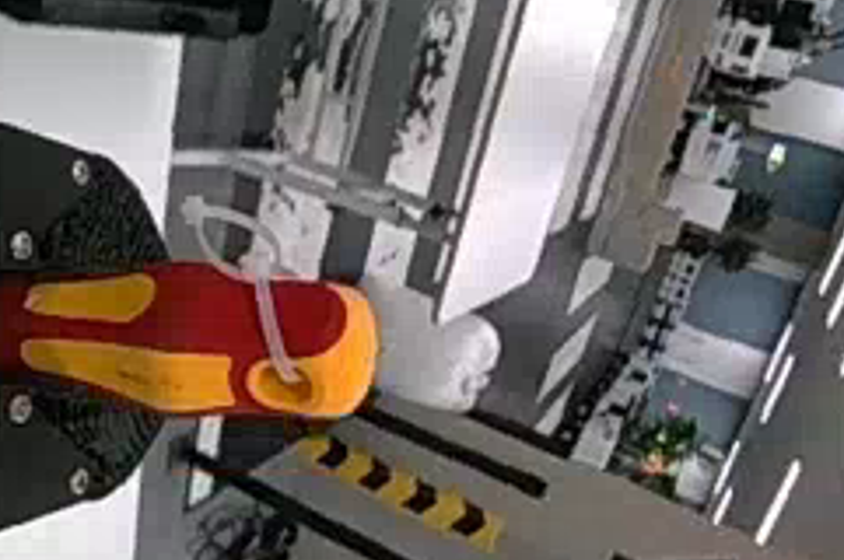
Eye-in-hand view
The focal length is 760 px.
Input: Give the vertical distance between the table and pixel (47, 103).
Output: 0.0cm.
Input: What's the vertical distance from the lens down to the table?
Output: 40.6cm.
